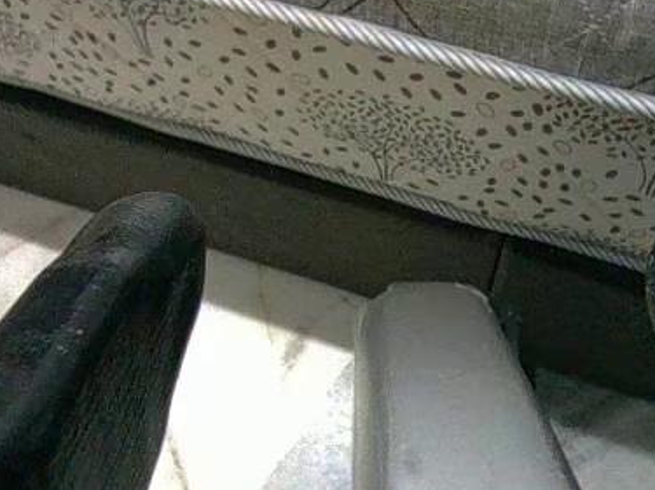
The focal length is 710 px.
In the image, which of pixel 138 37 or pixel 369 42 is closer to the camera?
pixel 369 42

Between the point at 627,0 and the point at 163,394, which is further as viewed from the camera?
the point at 627,0

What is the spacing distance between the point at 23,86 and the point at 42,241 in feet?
0.624

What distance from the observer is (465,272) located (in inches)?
20.40

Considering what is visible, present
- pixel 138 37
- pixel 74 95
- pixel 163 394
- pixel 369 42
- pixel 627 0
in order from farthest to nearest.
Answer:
1. pixel 74 95
2. pixel 138 37
3. pixel 369 42
4. pixel 627 0
5. pixel 163 394

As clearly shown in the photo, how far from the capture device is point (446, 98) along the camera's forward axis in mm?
346

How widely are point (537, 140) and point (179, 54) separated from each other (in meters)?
0.210

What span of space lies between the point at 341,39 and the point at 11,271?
0.461 m

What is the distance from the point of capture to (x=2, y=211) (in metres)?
0.697

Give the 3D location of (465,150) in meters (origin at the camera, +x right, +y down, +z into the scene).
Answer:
(0.075, -0.051, 0.379)

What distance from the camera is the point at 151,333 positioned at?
0.255 ft

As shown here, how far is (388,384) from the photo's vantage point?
208mm

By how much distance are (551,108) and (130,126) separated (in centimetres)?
32.0

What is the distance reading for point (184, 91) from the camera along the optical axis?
1.463 ft

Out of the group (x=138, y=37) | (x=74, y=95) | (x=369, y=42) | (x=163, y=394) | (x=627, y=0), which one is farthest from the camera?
(x=74, y=95)

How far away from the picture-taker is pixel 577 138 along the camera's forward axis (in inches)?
13.01

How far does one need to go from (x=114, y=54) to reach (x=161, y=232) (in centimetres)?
39.2

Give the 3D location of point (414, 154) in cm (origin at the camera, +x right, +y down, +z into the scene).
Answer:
(5.0, -5.2, 40.3)

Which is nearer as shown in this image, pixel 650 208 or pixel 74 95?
pixel 650 208

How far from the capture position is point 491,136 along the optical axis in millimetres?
359

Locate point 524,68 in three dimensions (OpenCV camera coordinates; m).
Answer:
(0.087, -0.078, 0.305)

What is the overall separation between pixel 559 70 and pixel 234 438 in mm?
413

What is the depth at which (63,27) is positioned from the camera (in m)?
0.438
